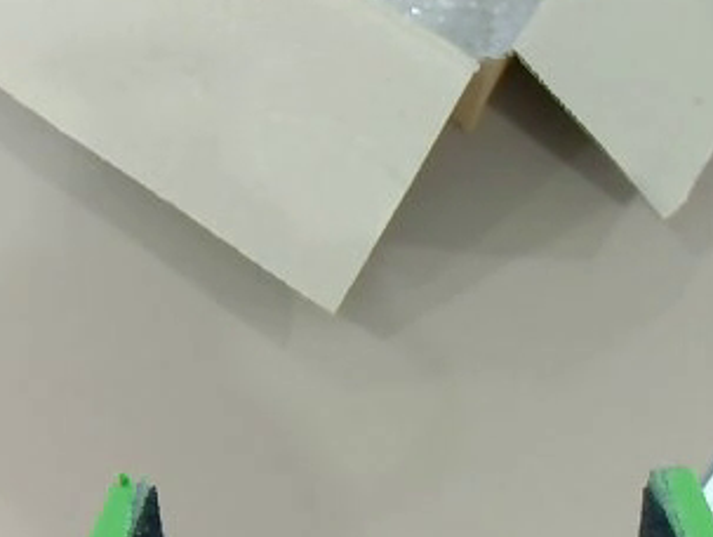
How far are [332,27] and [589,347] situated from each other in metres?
0.195

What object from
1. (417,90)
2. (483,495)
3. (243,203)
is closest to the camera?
(417,90)

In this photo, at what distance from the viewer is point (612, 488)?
1.289 feet

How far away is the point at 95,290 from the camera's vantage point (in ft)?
1.353

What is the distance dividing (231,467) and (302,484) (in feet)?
0.115

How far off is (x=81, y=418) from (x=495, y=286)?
21.4cm

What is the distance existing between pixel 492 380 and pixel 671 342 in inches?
3.58

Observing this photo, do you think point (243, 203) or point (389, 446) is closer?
point (243, 203)

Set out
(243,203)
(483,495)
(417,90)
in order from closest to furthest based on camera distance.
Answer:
(417,90) → (243,203) → (483,495)

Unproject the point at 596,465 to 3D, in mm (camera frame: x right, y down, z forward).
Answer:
(116, 95, 394)

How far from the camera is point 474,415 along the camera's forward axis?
399 millimetres

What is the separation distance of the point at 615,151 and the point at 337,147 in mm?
113

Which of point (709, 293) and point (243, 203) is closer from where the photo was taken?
point (243, 203)

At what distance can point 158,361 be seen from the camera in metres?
0.408

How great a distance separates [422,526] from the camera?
0.396 metres

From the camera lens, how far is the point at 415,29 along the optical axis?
313 mm

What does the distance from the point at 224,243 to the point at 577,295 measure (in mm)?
172

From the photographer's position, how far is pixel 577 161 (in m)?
0.406

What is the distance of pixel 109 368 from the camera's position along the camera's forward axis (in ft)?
1.341

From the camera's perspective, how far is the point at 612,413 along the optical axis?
396 millimetres

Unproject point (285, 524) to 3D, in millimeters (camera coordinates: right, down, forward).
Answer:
(-34, 123, 398)

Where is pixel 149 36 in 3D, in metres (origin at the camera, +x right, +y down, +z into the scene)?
(-0.090, -0.100, 0.353)

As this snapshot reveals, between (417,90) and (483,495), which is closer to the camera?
(417,90)
